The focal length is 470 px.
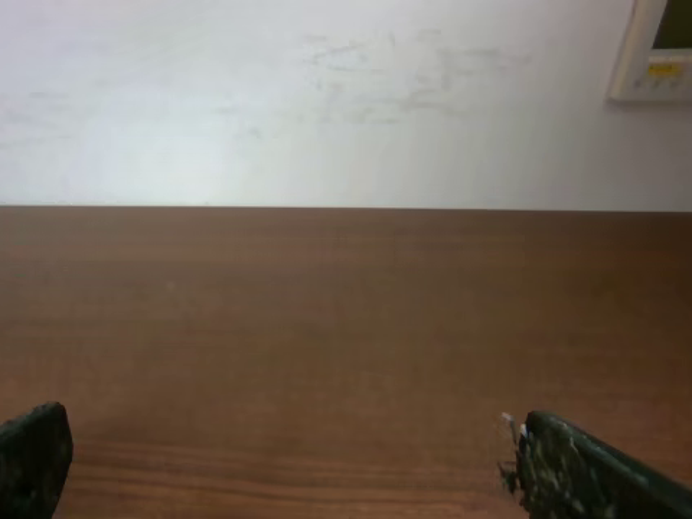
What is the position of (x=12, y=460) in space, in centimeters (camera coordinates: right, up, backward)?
(-5.4, -3.3, -7.1)

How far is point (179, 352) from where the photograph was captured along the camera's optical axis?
1.193 feet

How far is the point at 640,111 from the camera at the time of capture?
59.3 cm

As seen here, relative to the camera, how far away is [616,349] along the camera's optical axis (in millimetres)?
397

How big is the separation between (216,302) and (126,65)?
323 mm

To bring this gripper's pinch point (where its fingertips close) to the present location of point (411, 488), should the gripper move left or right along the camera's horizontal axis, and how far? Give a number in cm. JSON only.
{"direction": "right", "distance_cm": 4.7}

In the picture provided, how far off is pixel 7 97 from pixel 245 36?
0.310 m

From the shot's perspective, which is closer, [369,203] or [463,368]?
[463,368]

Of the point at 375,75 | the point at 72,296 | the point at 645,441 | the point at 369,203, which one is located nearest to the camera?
the point at 645,441

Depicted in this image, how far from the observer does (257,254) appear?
51.0cm

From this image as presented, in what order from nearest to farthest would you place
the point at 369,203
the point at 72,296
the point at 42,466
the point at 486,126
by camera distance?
the point at 42,466 → the point at 72,296 → the point at 486,126 → the point at 369,203

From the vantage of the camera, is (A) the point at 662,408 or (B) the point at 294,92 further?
(B) the point at 294,92

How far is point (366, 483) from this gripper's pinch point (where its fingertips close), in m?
0.206

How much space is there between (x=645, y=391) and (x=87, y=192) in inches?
25.37

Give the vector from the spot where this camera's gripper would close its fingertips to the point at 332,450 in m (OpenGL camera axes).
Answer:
(0.001, -0.085, -0.199)

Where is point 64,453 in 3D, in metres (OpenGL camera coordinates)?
(-0.056, -0.039, -0.087)

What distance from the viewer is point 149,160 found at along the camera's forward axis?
588mm

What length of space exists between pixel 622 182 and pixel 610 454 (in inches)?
25.74

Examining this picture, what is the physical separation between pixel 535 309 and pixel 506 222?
0.190m

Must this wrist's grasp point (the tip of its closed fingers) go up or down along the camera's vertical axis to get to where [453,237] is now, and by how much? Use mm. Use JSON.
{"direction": "up", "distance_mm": 61}

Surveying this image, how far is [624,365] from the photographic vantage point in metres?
0.380

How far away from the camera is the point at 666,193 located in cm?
64.7

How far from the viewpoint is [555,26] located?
21.33 inches

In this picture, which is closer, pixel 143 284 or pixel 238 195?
pixel 143 284

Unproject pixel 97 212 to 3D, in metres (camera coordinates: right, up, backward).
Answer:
(-0.332, 0.063, -0.593)

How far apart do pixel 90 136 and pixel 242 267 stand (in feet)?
0.945

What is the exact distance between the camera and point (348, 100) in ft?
1.859
